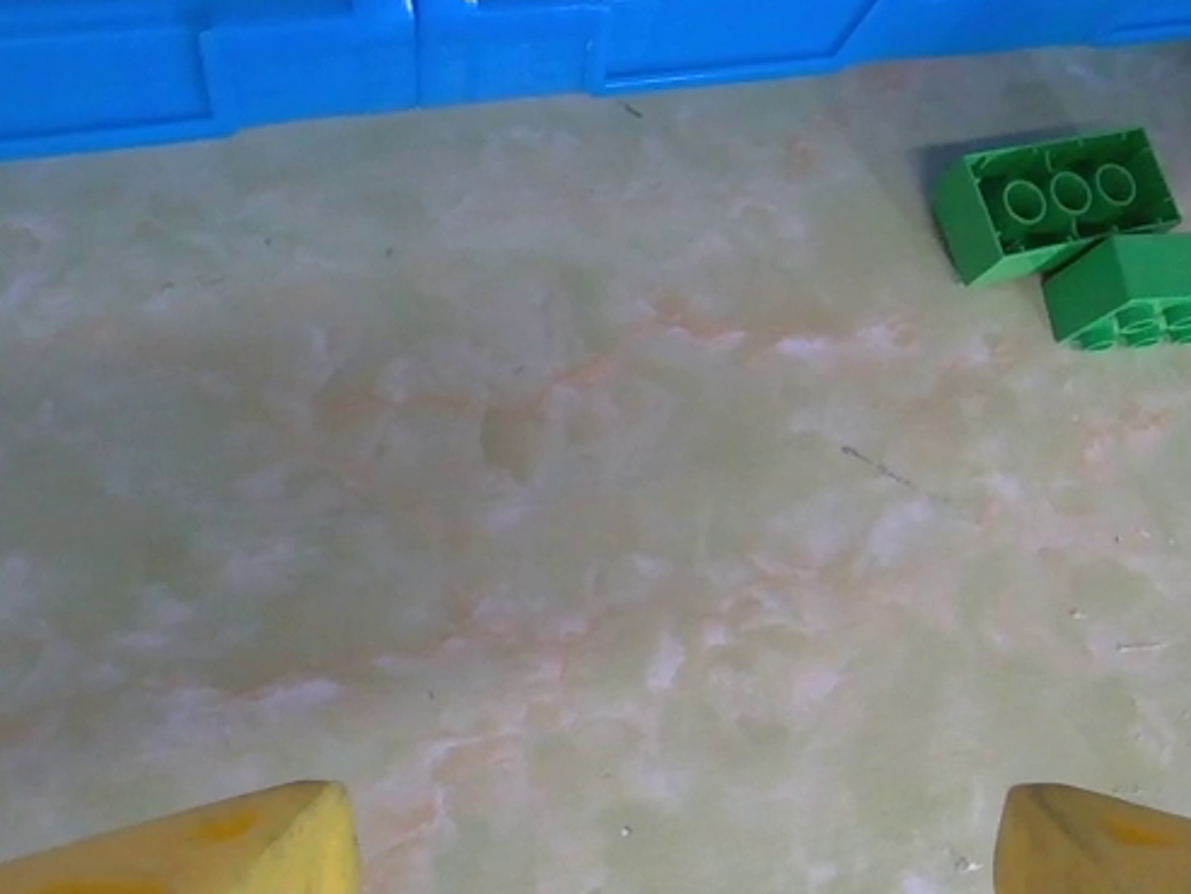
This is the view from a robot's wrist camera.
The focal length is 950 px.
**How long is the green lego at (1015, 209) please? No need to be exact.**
approx. 7 cm

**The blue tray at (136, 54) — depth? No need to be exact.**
approx. 19 cm

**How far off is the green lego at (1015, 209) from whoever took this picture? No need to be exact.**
approx. 27 cm

